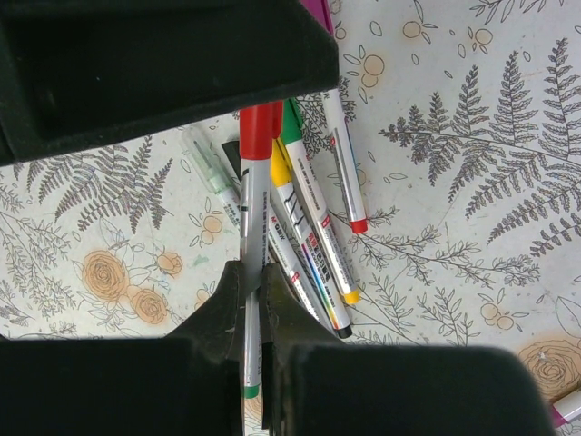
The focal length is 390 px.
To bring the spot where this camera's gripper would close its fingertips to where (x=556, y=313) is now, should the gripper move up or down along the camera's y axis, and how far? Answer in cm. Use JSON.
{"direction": "down", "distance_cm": 3.2}

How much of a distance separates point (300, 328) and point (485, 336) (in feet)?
0.618

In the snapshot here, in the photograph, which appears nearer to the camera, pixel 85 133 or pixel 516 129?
pixel 85 133

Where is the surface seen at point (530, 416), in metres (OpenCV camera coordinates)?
(0.019, 0.016, 0.032)

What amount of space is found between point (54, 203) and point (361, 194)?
0.219 meters

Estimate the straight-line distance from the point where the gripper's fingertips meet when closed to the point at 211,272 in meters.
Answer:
0.118

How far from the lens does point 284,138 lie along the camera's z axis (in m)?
0.221

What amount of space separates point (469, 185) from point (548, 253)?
0.054 m

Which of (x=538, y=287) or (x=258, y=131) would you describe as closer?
(x=258, y=131)

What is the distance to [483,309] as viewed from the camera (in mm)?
229

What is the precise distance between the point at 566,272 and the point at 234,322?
0.666 feet

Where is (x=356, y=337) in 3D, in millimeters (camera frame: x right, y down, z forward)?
(41, 75, 248)

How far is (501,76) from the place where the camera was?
202 mm

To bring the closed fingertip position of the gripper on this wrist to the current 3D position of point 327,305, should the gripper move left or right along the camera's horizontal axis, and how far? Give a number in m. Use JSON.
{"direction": "right", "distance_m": 0.035}

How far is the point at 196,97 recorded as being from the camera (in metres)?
0.091

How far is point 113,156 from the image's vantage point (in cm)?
25.5

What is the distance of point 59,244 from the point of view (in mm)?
281

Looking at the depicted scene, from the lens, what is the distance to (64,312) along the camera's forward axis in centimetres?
29.4

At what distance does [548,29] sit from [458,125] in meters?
0.056

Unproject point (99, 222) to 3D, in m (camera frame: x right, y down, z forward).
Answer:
(-0.136, 0.004, 0.269)

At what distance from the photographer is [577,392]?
0.223 m

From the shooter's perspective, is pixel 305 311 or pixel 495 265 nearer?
pixel 305 311

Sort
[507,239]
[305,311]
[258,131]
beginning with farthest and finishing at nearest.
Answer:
[507,239] > [258,131] > [305,311]

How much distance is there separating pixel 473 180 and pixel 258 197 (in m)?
0.136

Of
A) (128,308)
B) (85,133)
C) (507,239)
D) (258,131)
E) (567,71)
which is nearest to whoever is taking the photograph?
(85,133)

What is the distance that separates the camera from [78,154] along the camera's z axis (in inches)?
10.27

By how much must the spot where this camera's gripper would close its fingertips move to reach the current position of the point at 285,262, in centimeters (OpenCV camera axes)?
(1.0, 0.7, 9.4)
